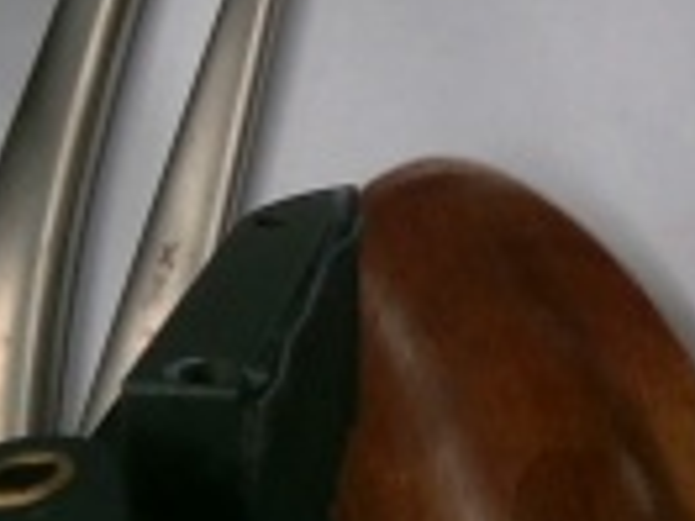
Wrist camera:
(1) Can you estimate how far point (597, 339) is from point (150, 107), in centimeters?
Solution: ~8 centimeters.
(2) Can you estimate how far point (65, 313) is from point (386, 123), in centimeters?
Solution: ~5 centimeters.
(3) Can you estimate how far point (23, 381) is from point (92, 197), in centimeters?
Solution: ~3 centimeters.
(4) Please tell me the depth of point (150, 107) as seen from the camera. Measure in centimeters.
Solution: ~17 centimeters.
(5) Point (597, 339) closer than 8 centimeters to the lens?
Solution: No.
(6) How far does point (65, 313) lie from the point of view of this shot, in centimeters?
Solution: ~15 centimeters.
